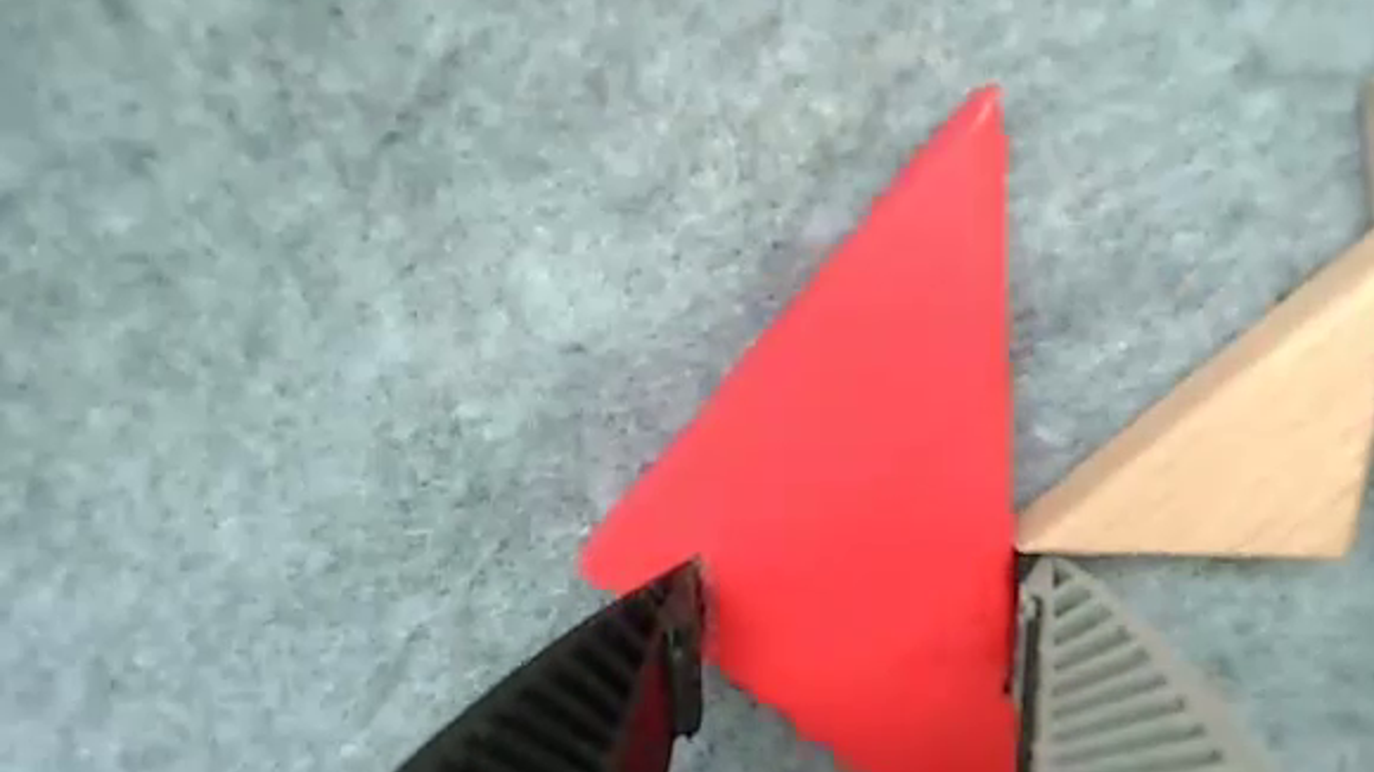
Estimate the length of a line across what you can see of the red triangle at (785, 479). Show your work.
Physical span ~ 4.0 cm
Opposite edges: (640, 479), (1010, 479)
Span in the image = 1010 - 640 = 370 px
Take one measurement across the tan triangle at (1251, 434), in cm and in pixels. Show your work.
Physical span ~ 2.7 cm
Opposite edges: (1196, 367), (1346, 550)
Span in the image = sqrt((1346 - 1196)**2 + (550 - 367)**2) = 237 px
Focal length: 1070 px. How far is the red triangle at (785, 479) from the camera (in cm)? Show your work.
Distance from the camera = focal length * physical span / span in the image = 1070 * 4.0 / 370 = 11.6 cm
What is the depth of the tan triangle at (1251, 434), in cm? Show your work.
Distance from the camera = focal length * physical span / span in the image = 1070 * 2.7 / 237 = 12.2 cm
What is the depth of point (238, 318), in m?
0.117
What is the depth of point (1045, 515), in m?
0.119
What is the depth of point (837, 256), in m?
0.108
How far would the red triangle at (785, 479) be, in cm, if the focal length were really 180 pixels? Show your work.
Distance from the camera = focal length * physical span / span in the image = 180 * 4.0 / 370 = 1.9 cm
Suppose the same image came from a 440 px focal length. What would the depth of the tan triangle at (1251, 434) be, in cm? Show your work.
Distance from the camera = focal length * physical span / span in the image = 440 * 2.7 / 237 = 5.0 cm
